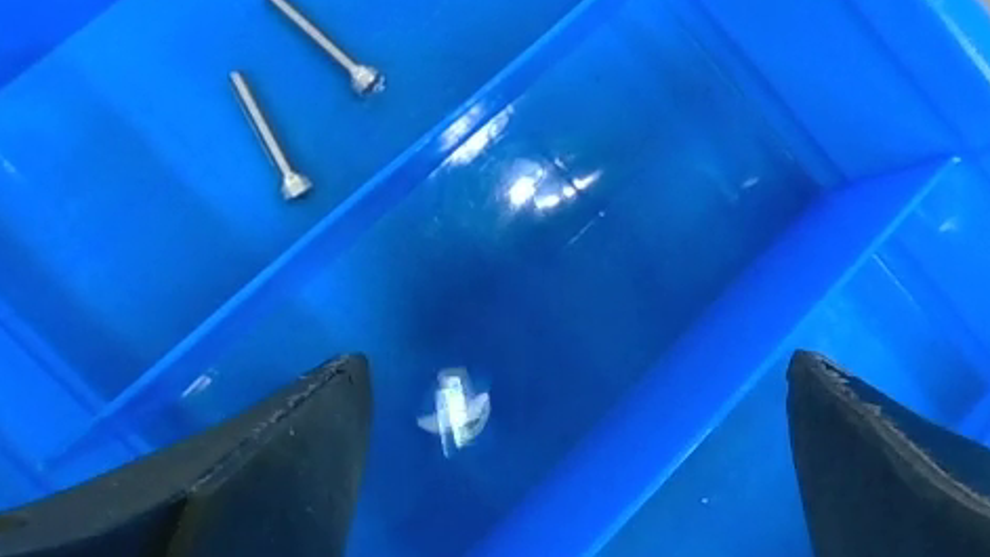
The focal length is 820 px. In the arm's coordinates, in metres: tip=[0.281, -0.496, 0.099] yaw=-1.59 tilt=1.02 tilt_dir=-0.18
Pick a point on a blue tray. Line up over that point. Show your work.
Blue tray: pixel (700, 125)
Going straight down, the gripper lands at: (510, 373)
Offset right in the image ≈ 0.054 m
Offset up in the image ≈ 0.071 m
Image right, in the arm's axes = (cos(yaw), sin(yaw)) = (cos(-1.59), sin(-1.59)) = (-0.019, -1.000)
Image up, in the arm's axes = (-sin(yaw), cos(yaw)) = (1.000, -0.019)
Move = offset right × image right + offset up × image up = 0.054 × (-0.019, -1.000) + 0.071 × (1.000, -0.019) = (0.070, -0.055) m
Goal = tip + move = (0.281, -0.496) + (0.070, -0.055) = (0.351, -0.551) m
Distance to move = √(0.070² + (-0.055)²) = 0.089 m
Already lined up (within 0.02 m)? 0.089 ≥ 0.02, so no
